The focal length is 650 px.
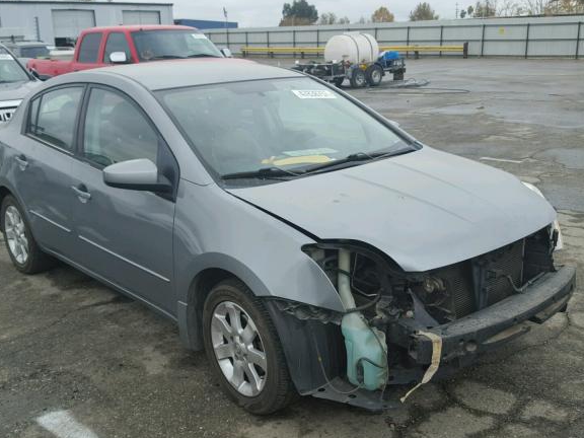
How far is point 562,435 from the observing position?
2.98 metres

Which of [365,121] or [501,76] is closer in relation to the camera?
[365,121]

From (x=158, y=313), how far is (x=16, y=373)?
0.88m

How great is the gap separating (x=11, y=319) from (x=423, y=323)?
3.02m

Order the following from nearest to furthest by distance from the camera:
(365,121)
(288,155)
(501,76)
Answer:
(288,155)
(365,121)
(501,76)

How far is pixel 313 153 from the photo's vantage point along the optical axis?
12.5 ft

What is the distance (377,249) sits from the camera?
110 inches

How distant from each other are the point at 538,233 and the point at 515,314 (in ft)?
2.15

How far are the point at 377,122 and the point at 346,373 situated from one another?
209 cm

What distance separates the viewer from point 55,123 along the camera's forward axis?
15.4 ft

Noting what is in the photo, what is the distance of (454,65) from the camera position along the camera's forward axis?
32.0 m

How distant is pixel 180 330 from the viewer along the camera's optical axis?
139 inches

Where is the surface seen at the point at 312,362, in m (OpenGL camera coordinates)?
(0.09, -0.64, -2.89)

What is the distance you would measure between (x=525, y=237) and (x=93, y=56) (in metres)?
11.0

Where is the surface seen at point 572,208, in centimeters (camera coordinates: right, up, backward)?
(283, 11, -660)

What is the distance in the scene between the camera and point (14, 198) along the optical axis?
5160mm

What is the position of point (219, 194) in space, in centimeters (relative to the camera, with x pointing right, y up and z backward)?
(-36, 12, -327)

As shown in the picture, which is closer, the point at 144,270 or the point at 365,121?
the point at 144,270

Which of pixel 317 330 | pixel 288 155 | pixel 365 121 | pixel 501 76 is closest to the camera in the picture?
pixel 317 330

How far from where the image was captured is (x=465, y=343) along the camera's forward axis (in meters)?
2.82

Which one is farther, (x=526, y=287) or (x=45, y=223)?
(x=45, y=223)

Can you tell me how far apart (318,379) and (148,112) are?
182 cm

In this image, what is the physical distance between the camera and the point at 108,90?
4123mm
